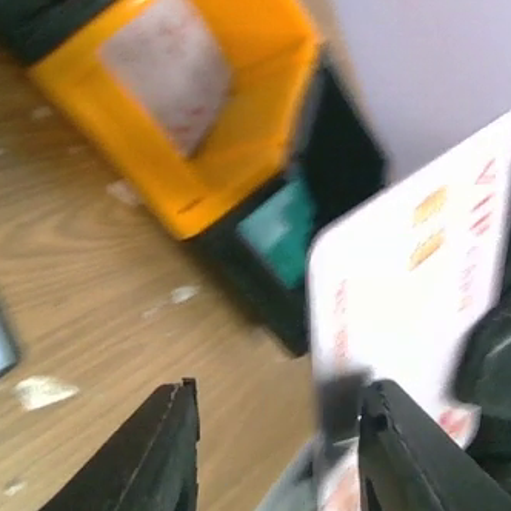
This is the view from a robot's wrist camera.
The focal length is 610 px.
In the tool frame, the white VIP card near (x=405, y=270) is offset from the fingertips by 0.8 inches right, 0.9 inches up and 0.3 inches forward.
